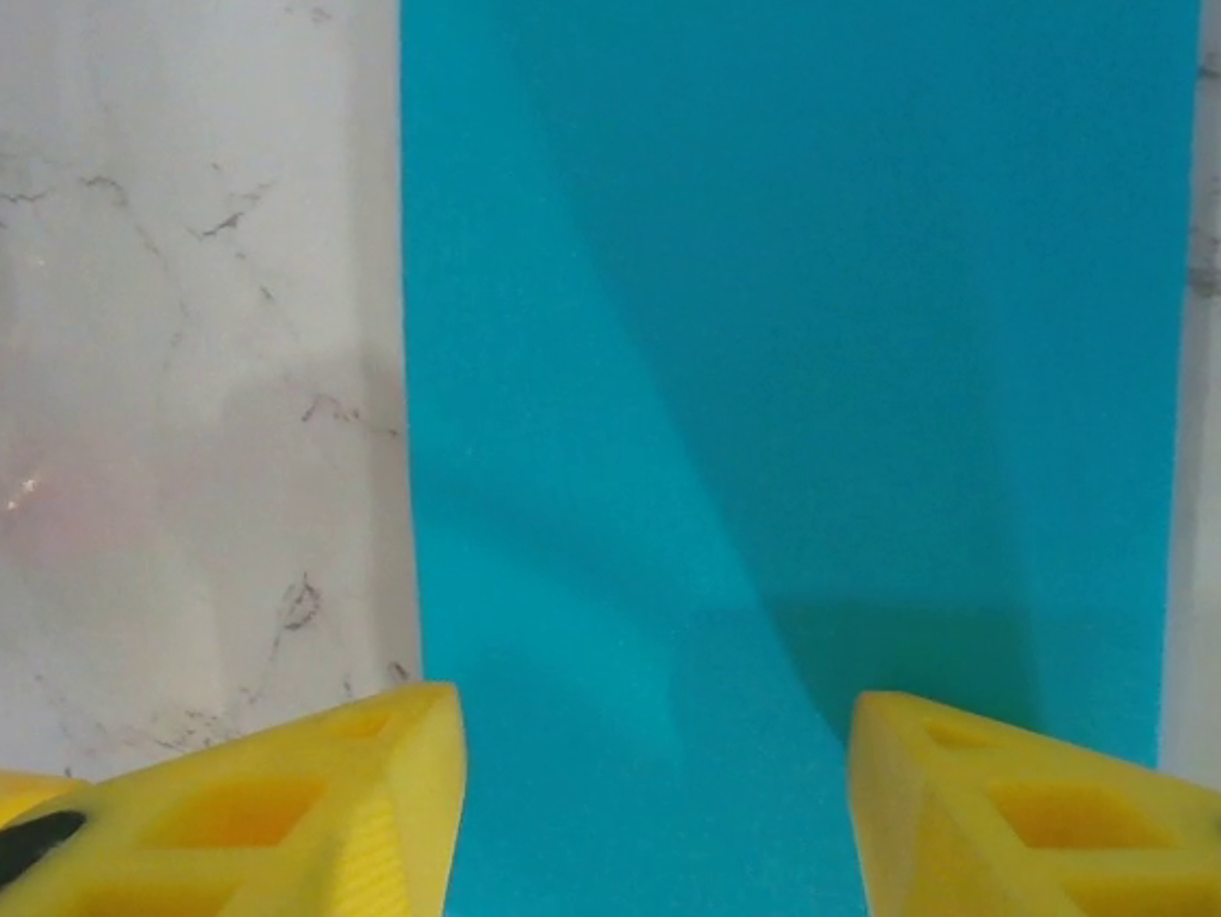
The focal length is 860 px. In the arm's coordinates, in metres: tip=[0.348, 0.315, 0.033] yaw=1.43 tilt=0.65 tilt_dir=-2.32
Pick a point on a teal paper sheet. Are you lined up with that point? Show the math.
Teal paper sheet: pixel (796, 168)
Spot straight below the gripper: (731, 681)
Error right in the picture ≈ 0.009 m
Error up in the picture ≈ 0.062 m
Picture right, in the arm's axes = (cos(yaw), sin(yaw)) = (cos(1.43), sin(1.43)) = (0.140, 0.990)
Picture up, in the arm's axes = (-sin(yaw), cos(yaw)) = (-0.990, 0.140)
Move = error right · picture right + error up · picture up = 0.009 · (0.140, 0.990) + 0.062 · (-0.990, 0.140) = (-0.060, 0.018) m
Goal = tip + move = (0.348, 0.315) + (-0.060, 0.018) = (0.288, 0.333) m
Distance to move = √((-0.060)² + 0.018²) = 0.063 m
Lined up (within 0.02 m)? 0.063 ≥ 0.02, so no
